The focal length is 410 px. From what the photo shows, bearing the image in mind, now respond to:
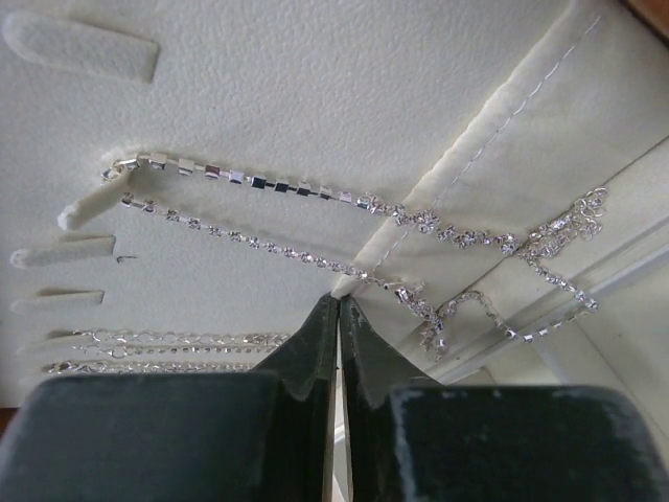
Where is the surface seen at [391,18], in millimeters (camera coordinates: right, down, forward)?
(9, -43, 74)

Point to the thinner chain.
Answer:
(253,242)

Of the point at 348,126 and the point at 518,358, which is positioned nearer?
the point at 348,126

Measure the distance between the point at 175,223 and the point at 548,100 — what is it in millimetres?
99

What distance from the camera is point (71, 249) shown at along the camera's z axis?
0.113 m

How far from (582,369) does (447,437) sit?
0.184 meters

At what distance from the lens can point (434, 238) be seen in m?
0.121

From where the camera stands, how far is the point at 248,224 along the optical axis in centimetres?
11.6

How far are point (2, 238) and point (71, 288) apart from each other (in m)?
0.026

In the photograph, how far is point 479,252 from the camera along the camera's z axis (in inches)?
5.13

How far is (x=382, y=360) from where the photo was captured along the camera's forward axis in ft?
0.292

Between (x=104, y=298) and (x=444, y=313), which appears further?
(x=444, y=313)

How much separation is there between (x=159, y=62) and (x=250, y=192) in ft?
0.124

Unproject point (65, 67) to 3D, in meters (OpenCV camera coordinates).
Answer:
(-0.052, -0.035, 0.076)

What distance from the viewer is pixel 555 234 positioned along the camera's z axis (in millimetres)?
121

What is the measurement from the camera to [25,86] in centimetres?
7.8

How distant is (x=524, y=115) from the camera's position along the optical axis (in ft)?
0.319

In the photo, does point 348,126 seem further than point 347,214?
No
